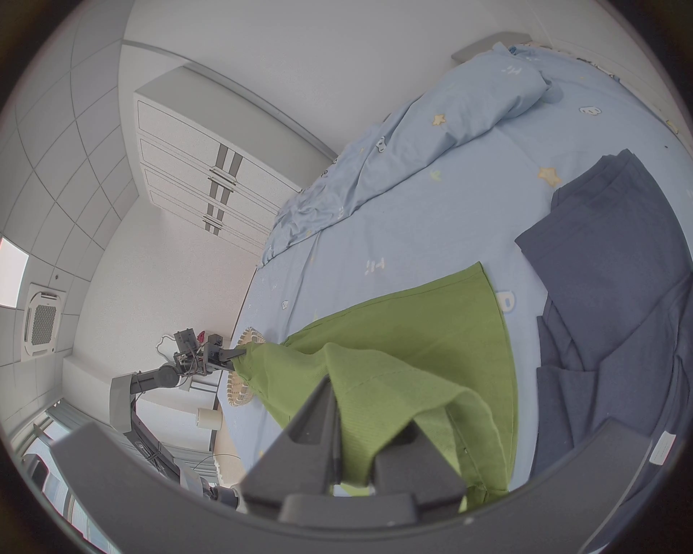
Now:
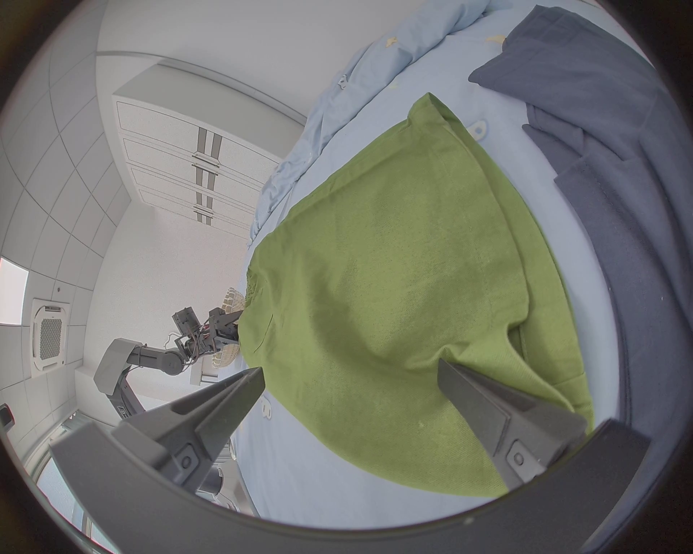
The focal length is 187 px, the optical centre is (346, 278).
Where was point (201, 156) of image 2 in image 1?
[219, 171]
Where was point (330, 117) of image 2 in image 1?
[365, 182]
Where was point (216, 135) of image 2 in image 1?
[236, 154]
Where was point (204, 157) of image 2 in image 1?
[221, 173]
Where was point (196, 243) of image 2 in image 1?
[202, 252]
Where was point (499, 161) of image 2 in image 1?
[512, 339]
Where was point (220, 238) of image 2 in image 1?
[226, 250]
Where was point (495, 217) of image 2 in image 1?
[496, 382]
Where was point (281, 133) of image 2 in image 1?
[301, 160]
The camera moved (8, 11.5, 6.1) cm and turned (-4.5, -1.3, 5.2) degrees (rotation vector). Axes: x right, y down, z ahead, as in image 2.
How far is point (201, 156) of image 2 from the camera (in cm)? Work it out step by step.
Same point in image 1: (219, 171)
Lens distortion: too large to triangulate
Depth ≈ 103.5 cm
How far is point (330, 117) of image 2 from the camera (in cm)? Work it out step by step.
Same point in image 1: (365, 182)
Lens distortion: too large to triangulate
Depth ≈ 39.9 cm
